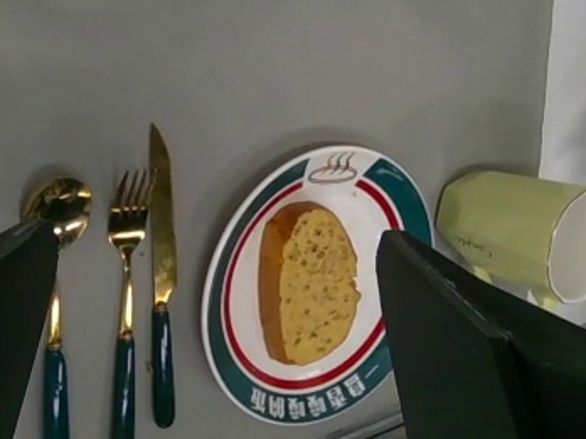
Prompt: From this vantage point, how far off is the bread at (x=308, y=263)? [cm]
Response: around 43.9 cm

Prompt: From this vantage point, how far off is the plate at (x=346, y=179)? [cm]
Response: around 46.1 cm

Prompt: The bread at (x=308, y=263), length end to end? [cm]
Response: around 11.3 cm

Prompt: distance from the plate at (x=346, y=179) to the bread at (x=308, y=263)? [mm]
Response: around 66 mm

